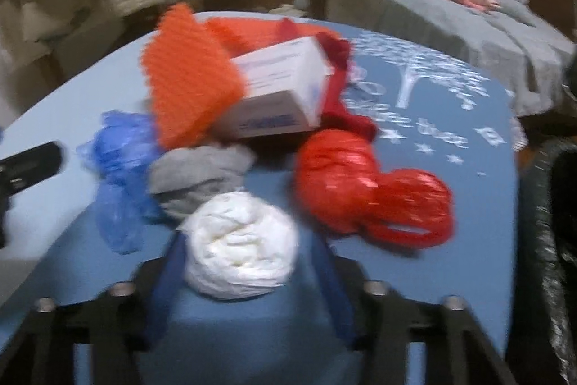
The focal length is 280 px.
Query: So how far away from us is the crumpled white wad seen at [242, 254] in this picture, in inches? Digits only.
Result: 4.4
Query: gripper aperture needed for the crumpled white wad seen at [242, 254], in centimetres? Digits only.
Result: 5.1
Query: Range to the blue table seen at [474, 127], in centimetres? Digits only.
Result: 18.9
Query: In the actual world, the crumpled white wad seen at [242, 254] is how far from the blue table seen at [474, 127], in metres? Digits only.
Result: 0.234
